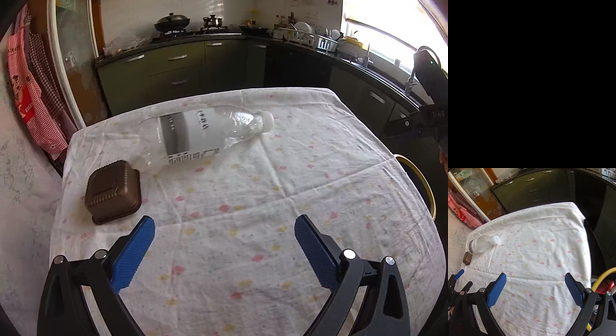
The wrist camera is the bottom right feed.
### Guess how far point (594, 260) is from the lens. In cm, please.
66.7 cm

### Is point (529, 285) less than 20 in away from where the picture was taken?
yes

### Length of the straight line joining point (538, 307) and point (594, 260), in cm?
85.2 cm

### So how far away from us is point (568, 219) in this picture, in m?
0.206 m

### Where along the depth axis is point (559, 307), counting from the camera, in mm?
130 mm

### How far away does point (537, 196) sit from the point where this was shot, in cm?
115.4 cm

